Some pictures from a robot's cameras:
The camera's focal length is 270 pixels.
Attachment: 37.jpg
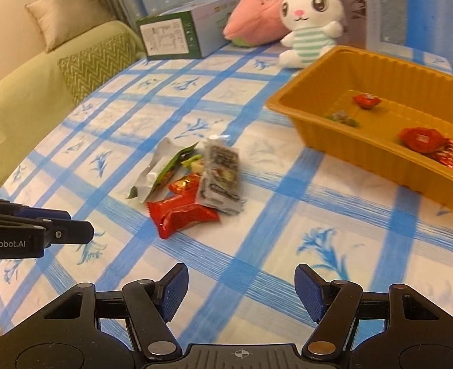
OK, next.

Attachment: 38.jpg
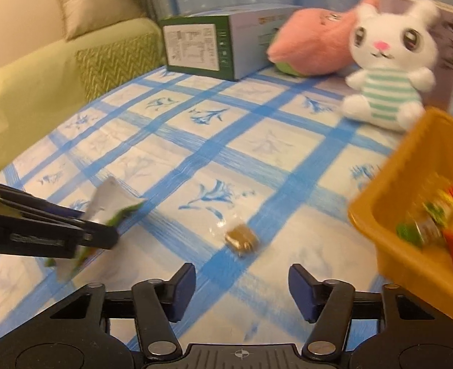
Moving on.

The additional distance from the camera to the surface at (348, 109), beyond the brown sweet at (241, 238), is 0.103 metres.
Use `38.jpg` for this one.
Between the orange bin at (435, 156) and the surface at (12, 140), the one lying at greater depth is the surface at (12, 140).
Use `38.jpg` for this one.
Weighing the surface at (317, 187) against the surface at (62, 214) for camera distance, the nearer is the surface at (62, 214).
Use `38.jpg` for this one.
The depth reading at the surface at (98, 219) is 0.213 metres.
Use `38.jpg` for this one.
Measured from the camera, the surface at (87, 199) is 0.296 metres away.
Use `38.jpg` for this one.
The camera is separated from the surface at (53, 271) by 0.224 metres.
